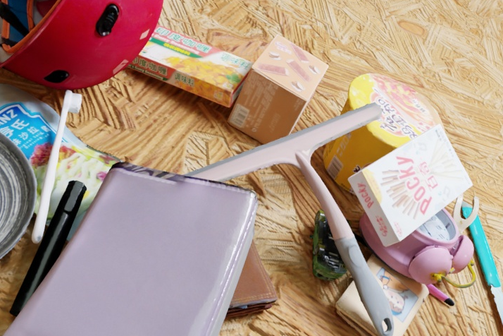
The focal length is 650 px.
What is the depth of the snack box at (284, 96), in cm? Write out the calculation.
Opposite edges: (301, 48), (249, 136)
Actual span across the line of sight ≈ 12.8 cm
Span in the image = sqrt((301 - 249)^2 + (136 - 48)^2) = 102 px
Depth = focal length * actual span / span in the image = 650 * 12.8 / 102 = 81.6 cm
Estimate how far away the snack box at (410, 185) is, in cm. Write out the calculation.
Opposite edges: (365, 213), (459, 159)
Actual span across the line of sight ≈ 12.1 cm
Span in the image = sqrt((459 - 365)^2 + (213 - 159)^2) = 108 px
Depth = focal length * actual span / span in the image = 650 * 12.1 / 108 = 72.8 cm
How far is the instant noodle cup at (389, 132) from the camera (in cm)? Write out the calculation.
Opposite edges: (327, 172), (425, 97)
Actual span across the line of sight ≈ 15.9 cm
Span in the image = sqrt((425 - 327)^2 + (172 - 97)^2) = 123 px
Depth = focal length * actual span / span in the image = 650 * 15.9 / 123 = 84.0 cm
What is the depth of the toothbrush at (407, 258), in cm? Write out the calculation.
Opposite edges: (364, 213), (455, 272)
Actual span across the line of sight ≈ 13.1 cm
Span in the image = sqrt((455 - 364)^2 + (272 - 213)^2) = 108 px
Depth = focal length * actual span / span in the image = 650 * 13.1 / 108 = 78.8 cm
